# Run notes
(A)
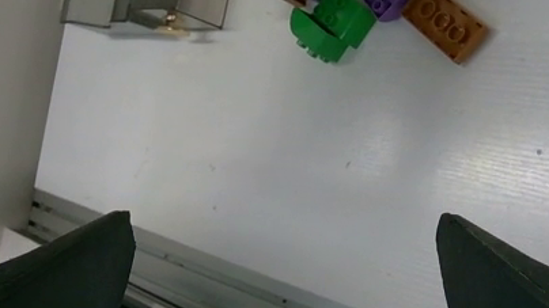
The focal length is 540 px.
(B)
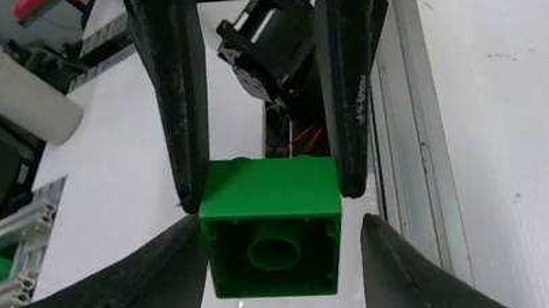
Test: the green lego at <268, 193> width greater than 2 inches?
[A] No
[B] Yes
A
